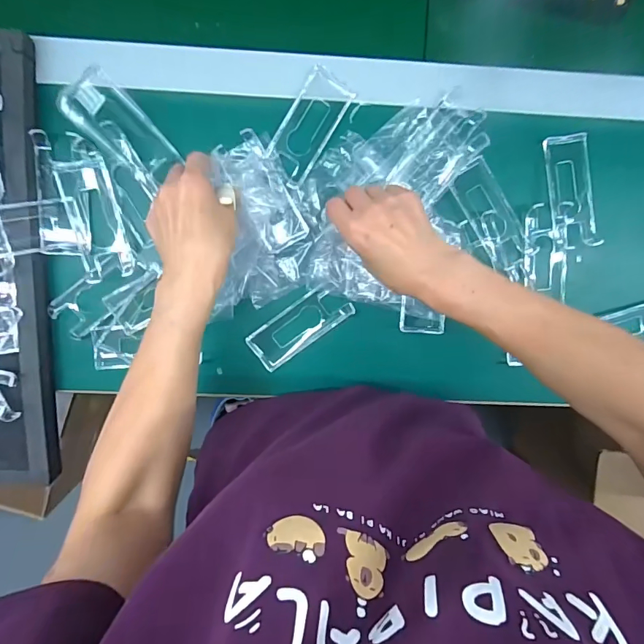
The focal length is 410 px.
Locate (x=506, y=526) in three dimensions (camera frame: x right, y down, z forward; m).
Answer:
(0.083, 0.092, 0.183)

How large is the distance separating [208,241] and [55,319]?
0.690 ft

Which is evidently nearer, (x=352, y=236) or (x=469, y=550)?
(x=469, y=550)

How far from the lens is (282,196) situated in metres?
0.40

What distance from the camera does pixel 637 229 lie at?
44.7 cm

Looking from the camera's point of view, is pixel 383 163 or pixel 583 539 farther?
pixel 383 163

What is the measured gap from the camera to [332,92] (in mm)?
386

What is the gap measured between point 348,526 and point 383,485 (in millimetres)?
37

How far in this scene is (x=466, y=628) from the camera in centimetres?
13.6

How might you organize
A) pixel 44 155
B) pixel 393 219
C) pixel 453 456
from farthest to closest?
pixel 44 155, pixel 393 219, pixel 453 456

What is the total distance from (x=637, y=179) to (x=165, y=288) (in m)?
0.48

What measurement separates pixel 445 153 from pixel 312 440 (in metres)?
0.29

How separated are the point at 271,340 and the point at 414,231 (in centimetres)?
18.3

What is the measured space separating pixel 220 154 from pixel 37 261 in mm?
202

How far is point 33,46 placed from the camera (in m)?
0.36

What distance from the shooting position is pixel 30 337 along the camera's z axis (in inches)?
15.59

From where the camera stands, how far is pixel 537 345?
28.3cm

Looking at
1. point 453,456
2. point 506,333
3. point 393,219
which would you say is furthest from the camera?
point 393,219

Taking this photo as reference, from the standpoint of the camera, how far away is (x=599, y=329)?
26.8 cm

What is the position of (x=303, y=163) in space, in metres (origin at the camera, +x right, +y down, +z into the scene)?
(-0.018, -0.153, 0.393)

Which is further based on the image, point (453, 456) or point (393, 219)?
point (393, 219)

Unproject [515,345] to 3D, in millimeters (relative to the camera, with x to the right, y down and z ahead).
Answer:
(139, 17, 292)

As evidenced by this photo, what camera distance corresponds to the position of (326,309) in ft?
1.39
